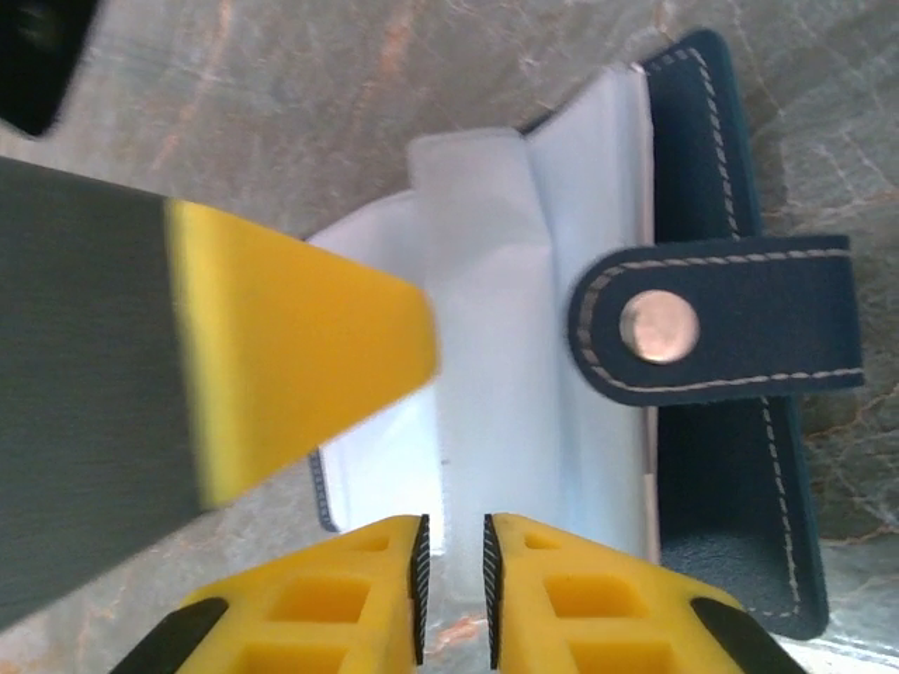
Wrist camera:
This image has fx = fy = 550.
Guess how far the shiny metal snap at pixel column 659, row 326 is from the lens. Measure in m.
Its depth is about 0.087 m.
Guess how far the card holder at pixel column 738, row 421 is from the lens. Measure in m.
Its depth is about 0.098 m.
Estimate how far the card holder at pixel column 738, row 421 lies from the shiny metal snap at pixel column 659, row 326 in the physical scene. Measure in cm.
Best guess: 2.8 cm.
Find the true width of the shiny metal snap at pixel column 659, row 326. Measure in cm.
Best guess: 1.2 cm.
